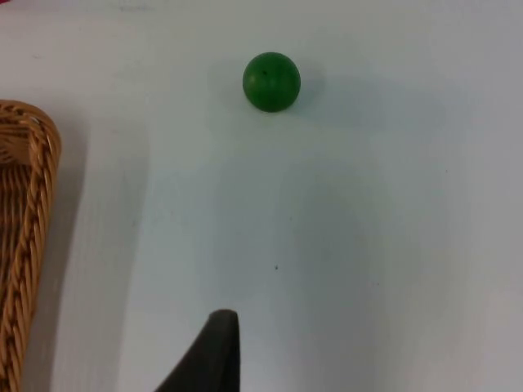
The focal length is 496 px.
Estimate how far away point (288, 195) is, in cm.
37.7
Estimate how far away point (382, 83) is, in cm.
40.1
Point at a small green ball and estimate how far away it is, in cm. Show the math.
Location: (272, 81)
Opposite edges: (271, 52), (271, 112)
Span in pixels = 112 − 52 = 60 px
Physical span ≈ 4.3 cm
Distance from the camera = focal length × physical span / span in pixels = 496 × 4.3 / 60 = 35.5 cm
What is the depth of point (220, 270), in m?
0.364
